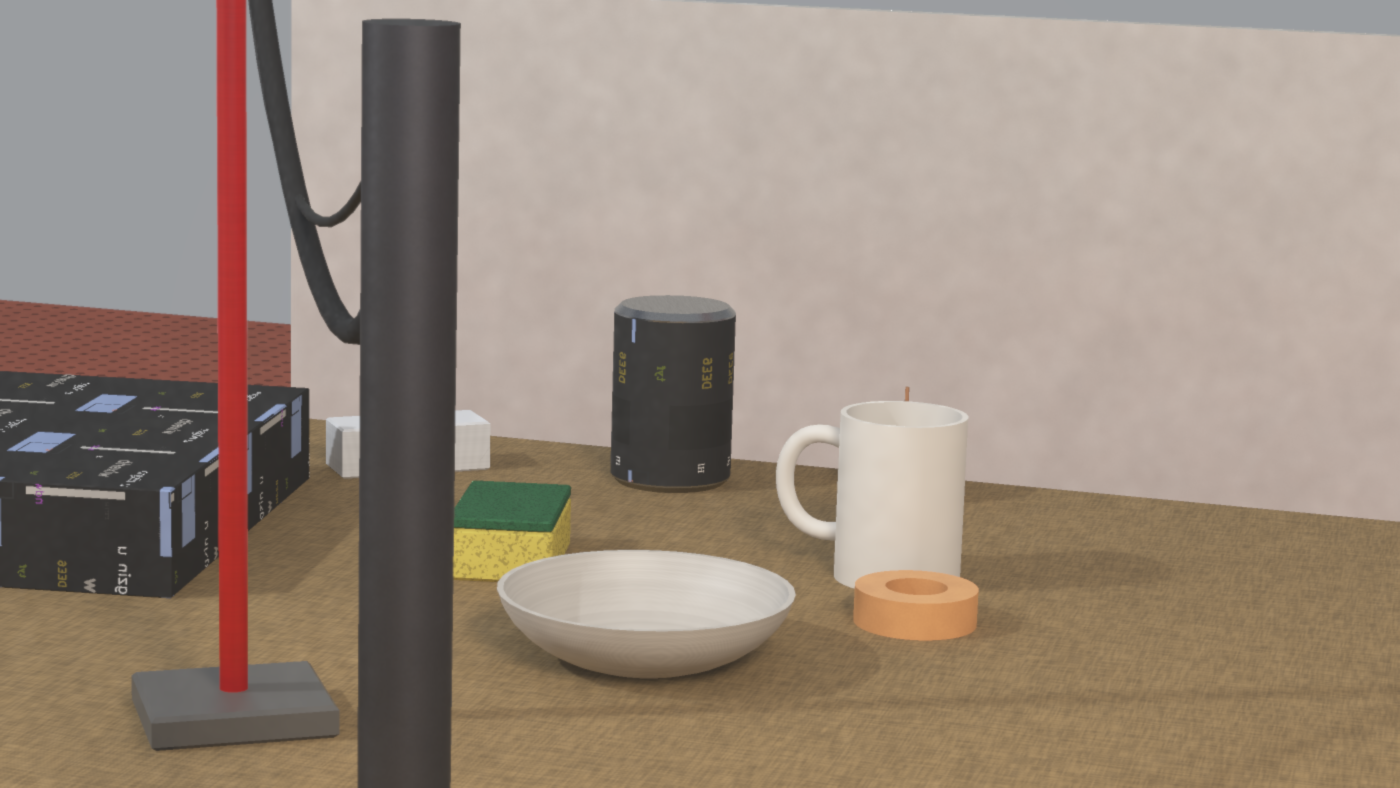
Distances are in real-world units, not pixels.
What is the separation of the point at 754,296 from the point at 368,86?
1.278 metres

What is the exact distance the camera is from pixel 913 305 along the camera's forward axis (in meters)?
2.049

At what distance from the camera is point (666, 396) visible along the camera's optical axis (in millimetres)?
1633

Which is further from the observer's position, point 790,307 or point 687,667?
point 790,307

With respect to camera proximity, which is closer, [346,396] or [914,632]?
[914,632]

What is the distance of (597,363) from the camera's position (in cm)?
212.8

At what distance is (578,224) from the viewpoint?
83.10 inches

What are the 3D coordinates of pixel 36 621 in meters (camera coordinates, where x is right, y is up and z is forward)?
(-0.327, -0.112, 1.346)

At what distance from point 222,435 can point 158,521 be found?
0.224 meters

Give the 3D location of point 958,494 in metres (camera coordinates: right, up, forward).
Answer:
(0.137, -0.053, 1.448)

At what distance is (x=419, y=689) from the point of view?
844mm

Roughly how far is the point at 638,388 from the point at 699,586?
11.45 inches

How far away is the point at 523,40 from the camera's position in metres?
2.095

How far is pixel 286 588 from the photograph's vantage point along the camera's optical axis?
55.82 inches

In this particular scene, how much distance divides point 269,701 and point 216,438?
340 mm

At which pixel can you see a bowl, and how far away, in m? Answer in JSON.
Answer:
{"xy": [645, 604], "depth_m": 1.365}

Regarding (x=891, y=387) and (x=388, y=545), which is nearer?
(x=388, y=545)

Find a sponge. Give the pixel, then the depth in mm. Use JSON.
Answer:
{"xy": [508, 527], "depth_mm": 1434}

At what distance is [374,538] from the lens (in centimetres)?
83.6
